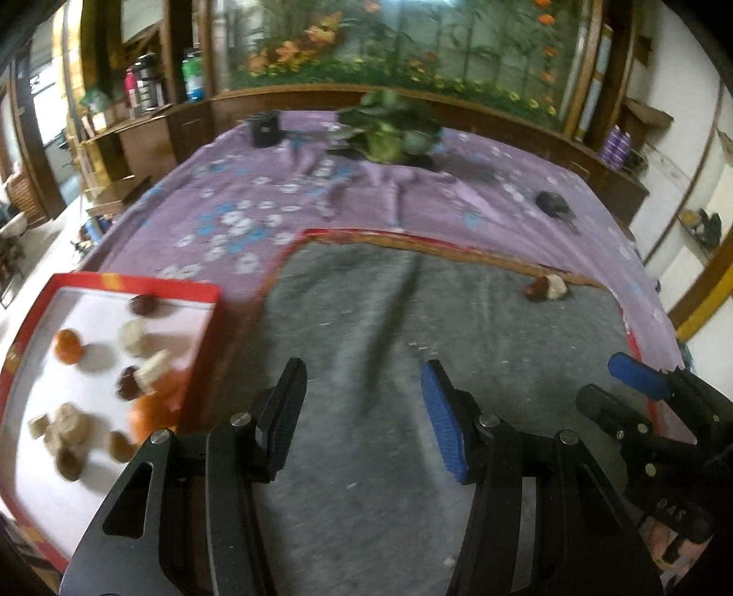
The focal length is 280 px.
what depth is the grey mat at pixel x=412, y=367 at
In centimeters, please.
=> 18.8 cm.
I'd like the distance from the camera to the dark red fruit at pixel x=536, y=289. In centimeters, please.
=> 22.8 cm.
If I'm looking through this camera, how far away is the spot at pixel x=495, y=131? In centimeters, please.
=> 103.1 cm.
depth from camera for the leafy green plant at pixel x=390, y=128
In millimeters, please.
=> 340 mm.
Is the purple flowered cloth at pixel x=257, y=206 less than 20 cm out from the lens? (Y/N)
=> N.
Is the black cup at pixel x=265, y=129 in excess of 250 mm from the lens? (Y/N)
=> Y.
